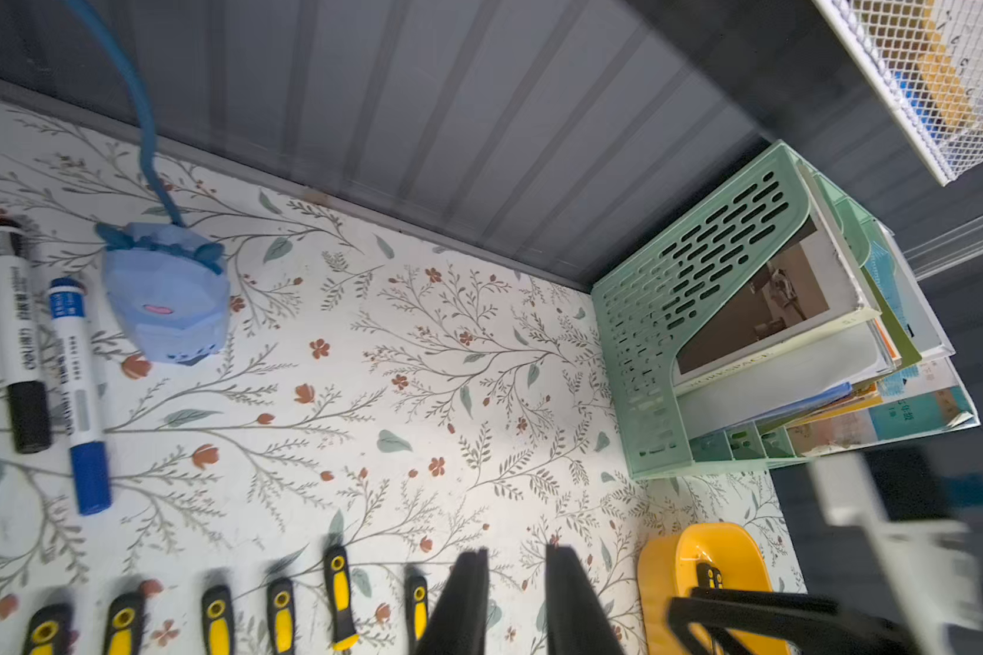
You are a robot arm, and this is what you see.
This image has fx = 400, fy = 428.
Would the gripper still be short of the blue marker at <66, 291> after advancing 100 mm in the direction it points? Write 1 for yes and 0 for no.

1

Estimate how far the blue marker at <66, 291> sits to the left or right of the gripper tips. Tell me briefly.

Roughly 283 mm left.

